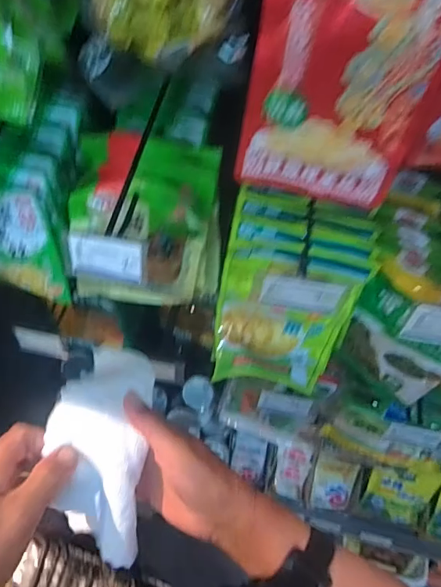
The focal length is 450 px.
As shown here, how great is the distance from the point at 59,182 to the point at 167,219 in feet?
0.439

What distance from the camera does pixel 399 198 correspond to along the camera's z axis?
52.6 cm

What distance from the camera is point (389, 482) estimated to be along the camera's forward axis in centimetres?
86.4

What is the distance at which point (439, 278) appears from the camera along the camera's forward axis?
0.435 m

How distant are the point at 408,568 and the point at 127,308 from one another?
36.52 inches

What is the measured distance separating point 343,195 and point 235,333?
207 millimetres

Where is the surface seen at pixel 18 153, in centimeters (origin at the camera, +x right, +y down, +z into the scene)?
(-22.3, -15.0, 50.7)

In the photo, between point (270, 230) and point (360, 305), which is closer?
point (270, 230)

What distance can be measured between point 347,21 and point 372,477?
809 millimetres

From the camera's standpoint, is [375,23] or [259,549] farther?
[259,549]

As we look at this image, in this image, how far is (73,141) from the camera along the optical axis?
543 millimetres

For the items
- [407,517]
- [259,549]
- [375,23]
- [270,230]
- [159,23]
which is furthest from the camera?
[407,517]

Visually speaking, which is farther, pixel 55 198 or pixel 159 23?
pixel 55 198

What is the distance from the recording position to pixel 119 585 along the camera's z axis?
105.9 cm

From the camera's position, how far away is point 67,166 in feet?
1.762

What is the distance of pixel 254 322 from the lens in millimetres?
502

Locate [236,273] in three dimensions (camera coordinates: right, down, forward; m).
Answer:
(0.014, -0.017, 0.470)

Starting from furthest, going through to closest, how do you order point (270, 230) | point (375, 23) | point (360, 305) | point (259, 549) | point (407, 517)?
point (407, 517), point (360, 305), point (270, 230), point (259, 549), point (375, 23)

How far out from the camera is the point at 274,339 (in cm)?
50.7

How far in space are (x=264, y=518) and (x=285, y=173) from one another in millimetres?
265

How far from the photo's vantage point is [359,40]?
29.5 centimetres

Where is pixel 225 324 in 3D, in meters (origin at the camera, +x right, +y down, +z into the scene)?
(0.004, 0.039, 0.516)

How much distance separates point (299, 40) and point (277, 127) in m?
0.054
